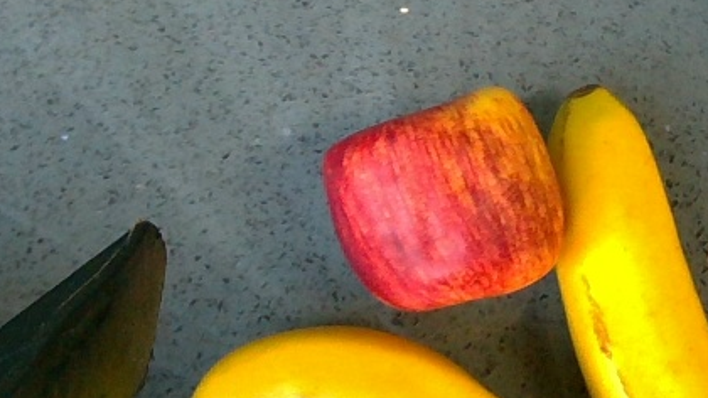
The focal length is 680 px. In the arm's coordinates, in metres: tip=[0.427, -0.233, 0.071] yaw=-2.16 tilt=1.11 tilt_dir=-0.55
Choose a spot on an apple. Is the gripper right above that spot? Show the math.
Apple: pixel (444, 196)
Spot straight below the gripper: (422, 384)
Offset right in the image ≈ 0.007 m
Offset up in the image ≈ 0.042 m
Image right, in the arm's axes = (cos(yaw), sin(yaw)) = (cos(-2.16), sin(-2.16)) = (-0.556, -0.831)
Image up, in the arm's axes = (-sin(yaw), cos(yaw)) = (0.831, -0.556)
Move = offset right × image right + offset up × image up = 0.007 × (-0.556, -0.831) + 0.042 × (0.831, -0.556) = (0.031, -0.029) m
Goal = tip + move = (0.427, -0.233) + (0.031, -0.029) = (0.458, -0.262) m
Length of the move = √(0.031² + (-0.029)²) = 0.042 m
Lined up (within 0.02 m)? 0.042 ≥ 0.02, so no
